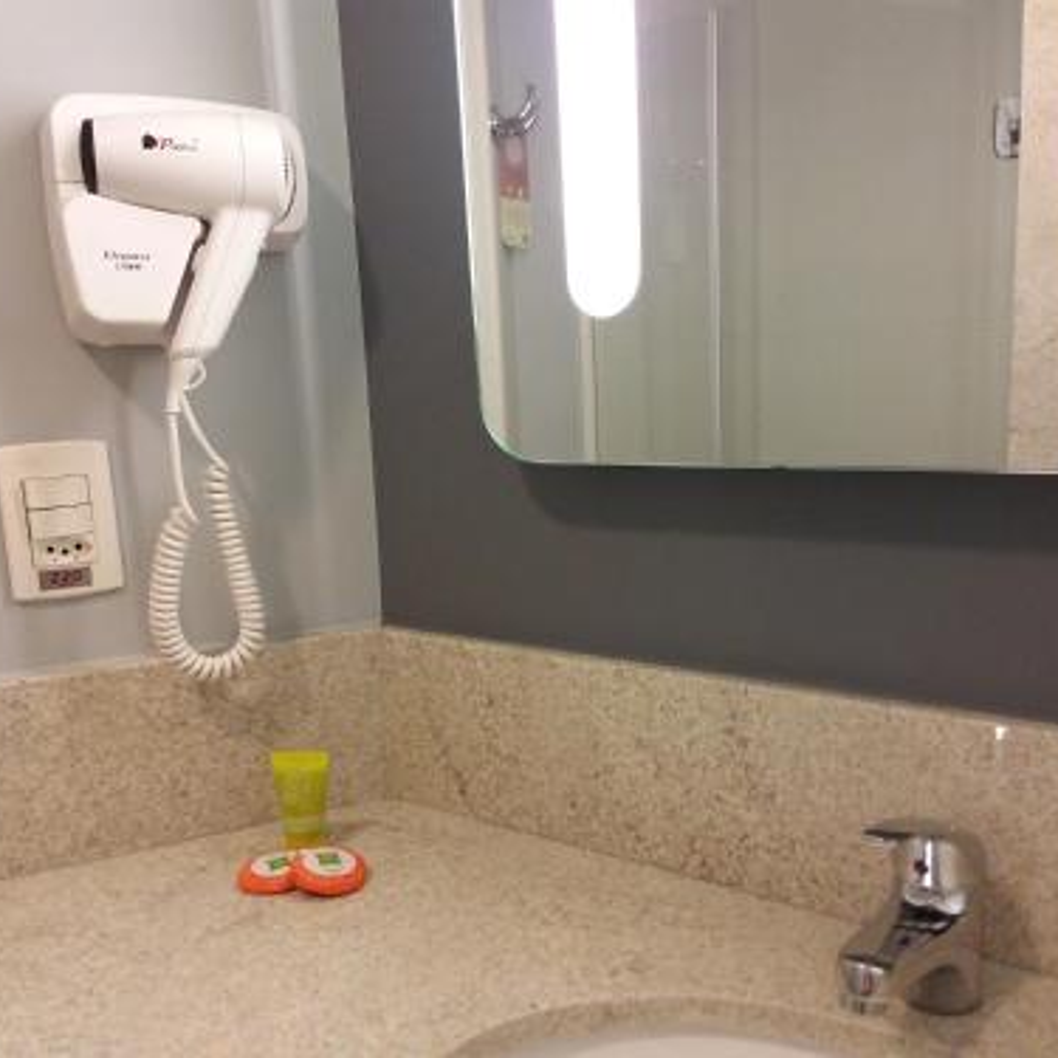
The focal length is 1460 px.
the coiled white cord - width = 7.2 centimeters
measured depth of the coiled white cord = 113.1 centimeters
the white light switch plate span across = 8.5 centimeters
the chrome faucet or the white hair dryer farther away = the white hair dryer
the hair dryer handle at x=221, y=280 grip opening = 4.2 centimeters
